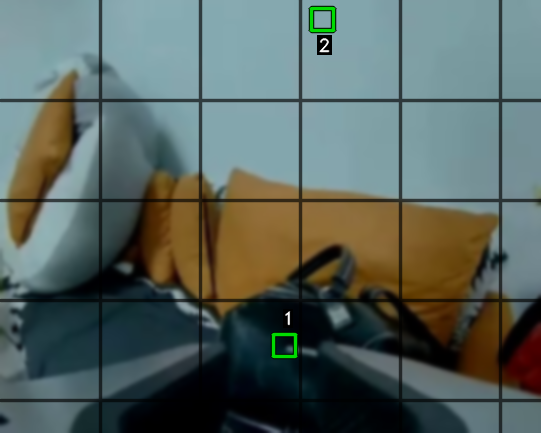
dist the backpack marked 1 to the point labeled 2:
561mm
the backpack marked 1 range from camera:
266mm
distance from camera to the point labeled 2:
442mm
